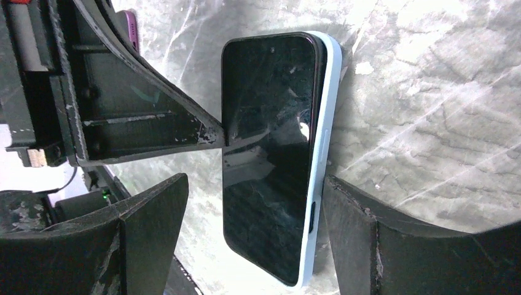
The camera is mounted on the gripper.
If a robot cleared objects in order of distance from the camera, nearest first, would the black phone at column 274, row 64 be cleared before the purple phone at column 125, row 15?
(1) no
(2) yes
2
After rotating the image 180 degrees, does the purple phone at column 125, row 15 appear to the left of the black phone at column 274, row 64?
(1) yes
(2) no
2
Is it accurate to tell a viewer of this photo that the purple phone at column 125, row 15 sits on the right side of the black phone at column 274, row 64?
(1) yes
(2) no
2
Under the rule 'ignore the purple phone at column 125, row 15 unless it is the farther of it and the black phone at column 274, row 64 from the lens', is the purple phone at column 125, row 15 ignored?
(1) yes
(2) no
2
